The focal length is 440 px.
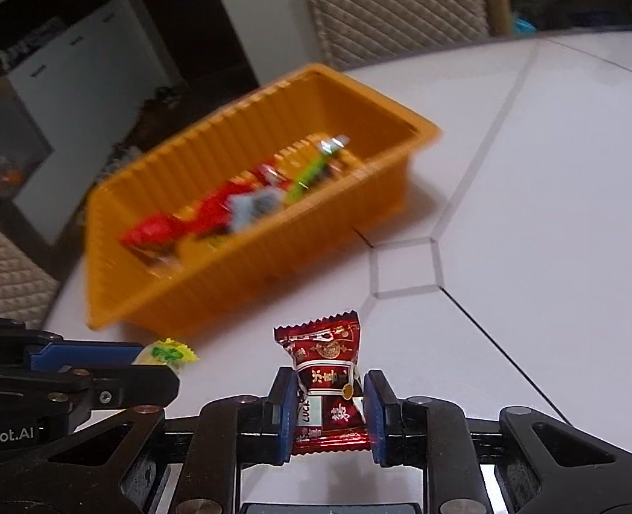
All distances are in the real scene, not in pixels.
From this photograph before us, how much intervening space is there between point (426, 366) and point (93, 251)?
0.887 feet

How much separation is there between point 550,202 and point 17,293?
1.02 meters

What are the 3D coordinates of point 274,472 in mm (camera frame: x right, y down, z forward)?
(-25, 123, 238)

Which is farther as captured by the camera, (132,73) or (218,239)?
(132,73)

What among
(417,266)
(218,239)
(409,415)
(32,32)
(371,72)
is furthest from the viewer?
(32,32)

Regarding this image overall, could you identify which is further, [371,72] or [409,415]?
[371,72]

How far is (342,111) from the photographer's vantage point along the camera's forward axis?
16.19 inches

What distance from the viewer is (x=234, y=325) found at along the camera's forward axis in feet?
1.07

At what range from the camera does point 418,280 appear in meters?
0.30

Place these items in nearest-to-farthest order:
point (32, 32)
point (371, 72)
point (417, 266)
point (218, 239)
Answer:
point (417, 266) < point (218, 239) < point (371, 72) < point (32, 32)

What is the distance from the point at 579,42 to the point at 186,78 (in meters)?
3.13

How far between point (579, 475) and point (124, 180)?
1.474ft

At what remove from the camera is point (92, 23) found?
229.2 centimetres

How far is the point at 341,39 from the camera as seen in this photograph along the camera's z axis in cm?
107.7

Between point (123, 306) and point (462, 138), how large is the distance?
319 mm

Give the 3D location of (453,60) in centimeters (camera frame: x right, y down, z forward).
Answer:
(17.1, -24.9, 51.2)

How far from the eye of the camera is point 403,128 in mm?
321

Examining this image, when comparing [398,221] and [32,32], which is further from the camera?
[32,32]

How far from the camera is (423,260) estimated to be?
0.31 m

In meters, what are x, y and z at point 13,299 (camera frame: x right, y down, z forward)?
(-0.683, 0.089, 0.851)

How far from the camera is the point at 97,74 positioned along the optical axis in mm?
2349

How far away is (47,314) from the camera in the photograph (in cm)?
42.7

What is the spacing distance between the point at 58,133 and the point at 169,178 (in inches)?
83.96
